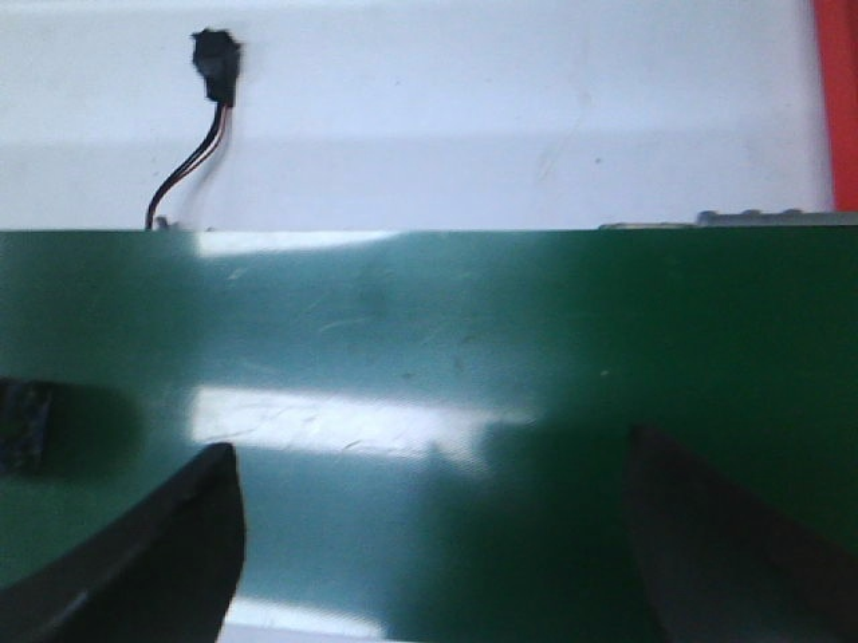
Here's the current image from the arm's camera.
(1) For the fingers to point straight at the small black connector seen at x=216, y=50, how much horizontal and vertical travel is needed in metres?
Solution: 0.113 m left; 0.074 m up
(2) What distance is the small black connector seen at x=216, y=50 from the camera at in metres?
Solution: 0.345 m
(3) How far do the arm's fingertips sit from the matte green conveyor belt in metres?
Solution: 0.120 m
